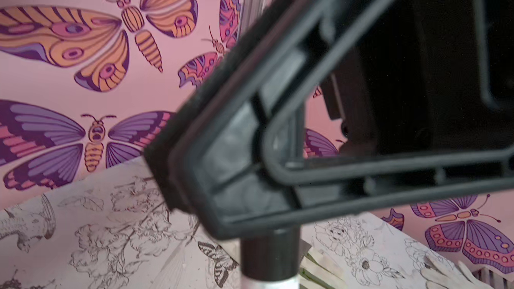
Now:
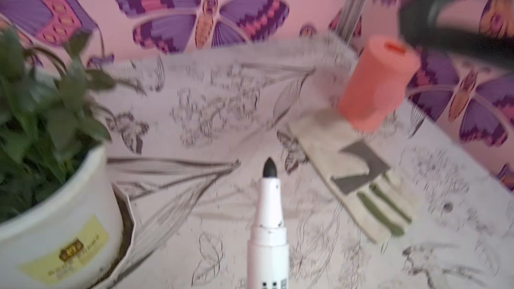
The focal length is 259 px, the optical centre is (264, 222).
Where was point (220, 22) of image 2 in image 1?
[111, 142]
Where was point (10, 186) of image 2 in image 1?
out of view
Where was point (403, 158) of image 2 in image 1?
[317, 230]
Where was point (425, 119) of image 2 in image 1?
hidden
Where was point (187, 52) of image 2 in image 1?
[78, 180]
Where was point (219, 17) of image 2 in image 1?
[109, 139]
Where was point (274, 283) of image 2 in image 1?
moved
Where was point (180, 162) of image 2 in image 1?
out of view
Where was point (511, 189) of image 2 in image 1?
[401, 227]
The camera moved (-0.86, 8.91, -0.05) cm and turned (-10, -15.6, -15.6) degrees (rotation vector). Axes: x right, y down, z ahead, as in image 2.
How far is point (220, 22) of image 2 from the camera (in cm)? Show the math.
In image 1: (111, 142)
Lens distortion: small, but non-square pixels can throw off triangulation
Depth ≈ 52.1 cm
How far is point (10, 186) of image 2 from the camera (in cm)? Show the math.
In image 1: out of view, so can't triangulate
Depth ≈ 16.7 cm
